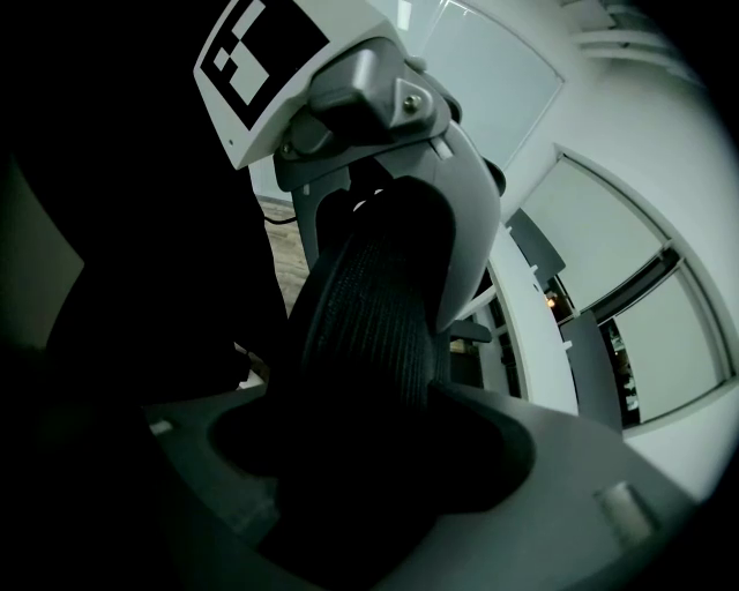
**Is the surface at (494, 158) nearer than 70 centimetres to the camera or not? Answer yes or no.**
No

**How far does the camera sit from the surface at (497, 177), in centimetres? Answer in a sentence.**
I'd estimate 68.1 centimetres.

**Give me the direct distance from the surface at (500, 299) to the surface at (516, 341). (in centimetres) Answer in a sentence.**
I get 23.7 centimetres.

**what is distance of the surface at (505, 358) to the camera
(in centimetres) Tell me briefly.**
Estimated at 144.3 centimetres.

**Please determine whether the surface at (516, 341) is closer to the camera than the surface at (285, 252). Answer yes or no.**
Yes

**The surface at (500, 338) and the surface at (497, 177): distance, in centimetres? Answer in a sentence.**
It's about 158.0 centimetres.

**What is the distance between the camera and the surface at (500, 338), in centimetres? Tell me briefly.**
156.4 centimetres or so.

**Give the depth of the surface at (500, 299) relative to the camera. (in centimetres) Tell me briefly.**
Estimated at 76.9 centimetres.

